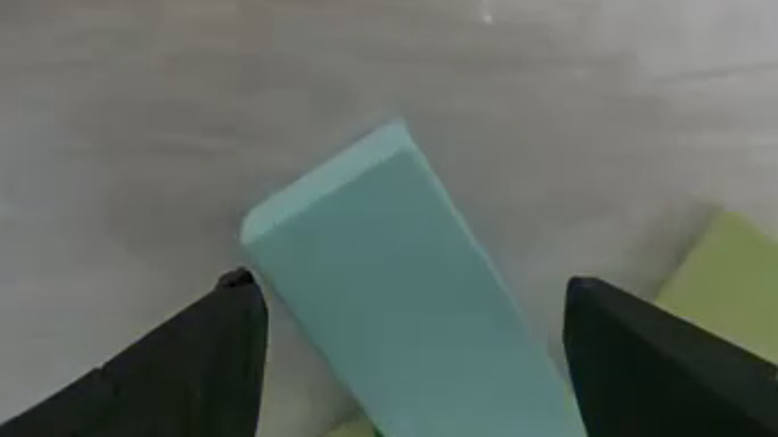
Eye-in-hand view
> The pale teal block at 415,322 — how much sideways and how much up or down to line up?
0.1 centimeters left / 0.2 centimeters down
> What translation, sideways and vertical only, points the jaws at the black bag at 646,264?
Not in the image
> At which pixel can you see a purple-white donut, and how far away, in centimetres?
Not visible
